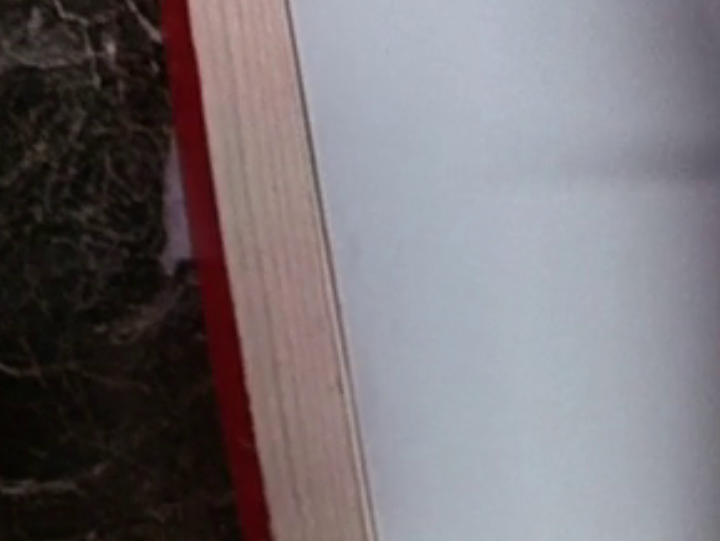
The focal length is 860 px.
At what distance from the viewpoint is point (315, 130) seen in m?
0.151

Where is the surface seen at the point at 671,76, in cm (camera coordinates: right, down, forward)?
(7.3, -4.7, 19.0)

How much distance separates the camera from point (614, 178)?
0.588 ft

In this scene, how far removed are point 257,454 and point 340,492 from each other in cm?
1.7

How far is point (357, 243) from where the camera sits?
0.501 feet

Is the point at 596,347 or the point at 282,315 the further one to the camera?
the point at 596,347

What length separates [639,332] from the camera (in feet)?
0.585

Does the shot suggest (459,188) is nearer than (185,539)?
No

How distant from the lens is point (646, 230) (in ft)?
0.595

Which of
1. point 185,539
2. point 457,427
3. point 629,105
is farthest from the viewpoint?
point 629,105

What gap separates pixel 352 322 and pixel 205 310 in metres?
0.026

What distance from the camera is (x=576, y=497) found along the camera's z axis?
6.65 inches

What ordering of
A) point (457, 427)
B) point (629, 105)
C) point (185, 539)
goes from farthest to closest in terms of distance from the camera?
point (629, 105) > point (457, 427) > point (185, 539)

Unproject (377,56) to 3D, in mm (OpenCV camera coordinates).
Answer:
(3, -40, 158)

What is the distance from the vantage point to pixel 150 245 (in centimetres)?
14.0

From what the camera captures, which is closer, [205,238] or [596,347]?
[205,238]

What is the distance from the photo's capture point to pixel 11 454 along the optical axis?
12.7 cm

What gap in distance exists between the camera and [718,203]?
0.192m

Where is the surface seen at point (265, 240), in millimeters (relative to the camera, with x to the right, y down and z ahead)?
(-16, -5, 142)

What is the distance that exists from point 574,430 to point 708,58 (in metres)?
0.099

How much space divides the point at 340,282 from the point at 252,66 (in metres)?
0.041

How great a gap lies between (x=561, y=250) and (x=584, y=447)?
0.041 metres

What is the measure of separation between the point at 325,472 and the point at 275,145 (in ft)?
0.184
